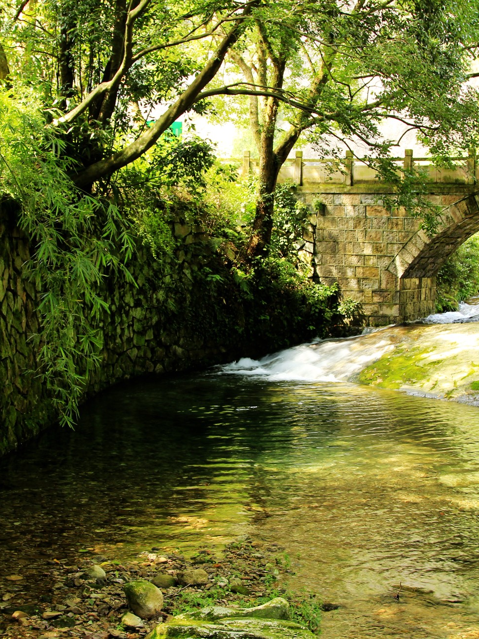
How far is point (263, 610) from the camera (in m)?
4.035
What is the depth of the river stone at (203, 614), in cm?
398.2
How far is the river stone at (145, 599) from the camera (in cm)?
429.7
